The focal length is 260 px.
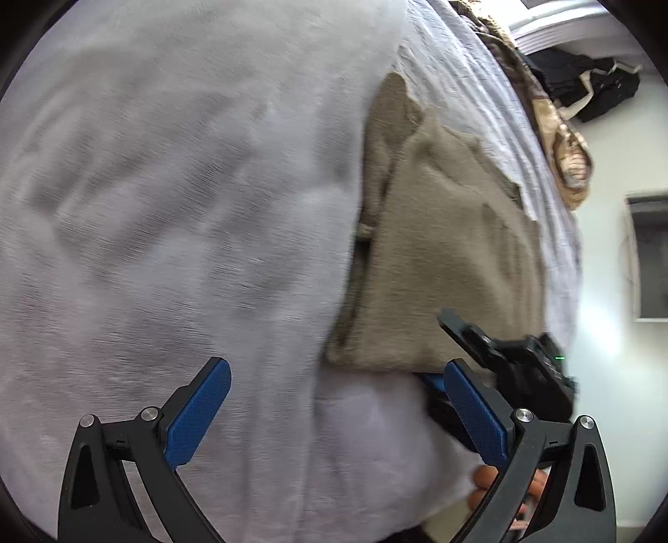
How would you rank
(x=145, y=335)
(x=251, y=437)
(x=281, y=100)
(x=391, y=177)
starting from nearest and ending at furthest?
(x=145, y=335), (x=251, y=437), (x=281, y=100), (x=391, y=177)

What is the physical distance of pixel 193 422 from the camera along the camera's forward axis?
6.6cm

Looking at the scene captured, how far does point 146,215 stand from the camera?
0.097 m

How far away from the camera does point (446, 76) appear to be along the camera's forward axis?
272 mm

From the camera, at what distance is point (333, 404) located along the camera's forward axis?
14.3 cm

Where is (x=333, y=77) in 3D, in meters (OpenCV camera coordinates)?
(-0.002, -0.169, 0.161)

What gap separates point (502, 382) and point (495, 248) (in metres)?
0.190

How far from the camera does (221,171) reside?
11.9 centimetres

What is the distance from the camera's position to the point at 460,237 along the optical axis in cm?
22.2

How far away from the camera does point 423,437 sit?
18.0 centimetres

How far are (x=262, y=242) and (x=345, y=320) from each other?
0.222 feet

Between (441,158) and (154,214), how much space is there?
0.257 metres

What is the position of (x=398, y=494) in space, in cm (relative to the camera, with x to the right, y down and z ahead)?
(5.3, 17.8, 16.0)

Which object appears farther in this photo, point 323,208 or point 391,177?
point 391,177

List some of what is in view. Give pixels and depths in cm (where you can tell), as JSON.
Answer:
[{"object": "folded khaki-brown garment", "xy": [447, 267], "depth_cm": 20.3}, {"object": "tan patterned cloth", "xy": [573, 166]}, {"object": "pale lilac bed sheet", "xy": [166, 209], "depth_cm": 10.3}]

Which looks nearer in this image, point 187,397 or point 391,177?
point 187,397

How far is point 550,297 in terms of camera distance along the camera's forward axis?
43.5 cm

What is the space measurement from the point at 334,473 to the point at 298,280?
0.127m
